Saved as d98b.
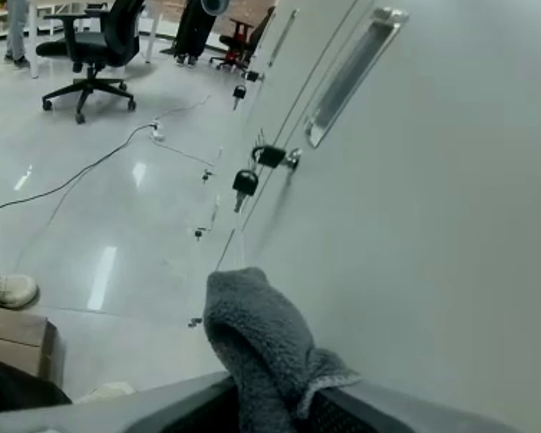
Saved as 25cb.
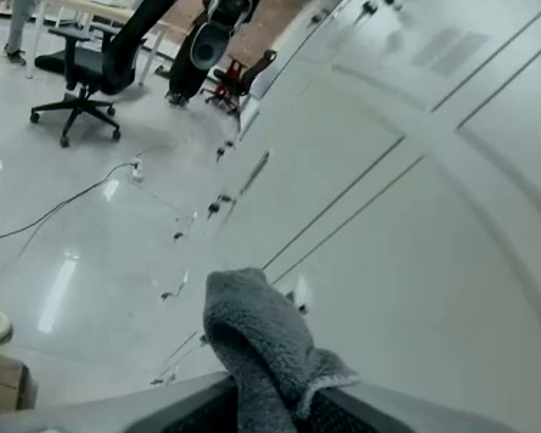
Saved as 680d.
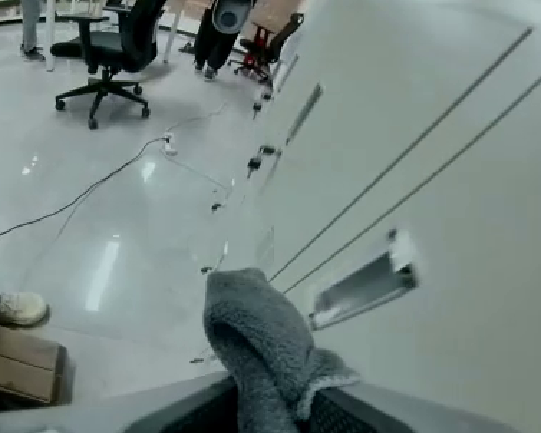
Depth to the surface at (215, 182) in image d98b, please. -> 684 millimetres.
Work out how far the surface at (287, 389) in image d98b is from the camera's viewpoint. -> Approximately 70 millimetres.
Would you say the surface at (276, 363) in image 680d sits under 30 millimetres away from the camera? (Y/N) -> N
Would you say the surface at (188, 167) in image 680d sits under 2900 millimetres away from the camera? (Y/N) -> Y
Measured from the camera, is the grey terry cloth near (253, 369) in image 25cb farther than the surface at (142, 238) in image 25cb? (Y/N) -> N
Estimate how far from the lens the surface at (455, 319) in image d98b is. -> Around 49 millimetres.
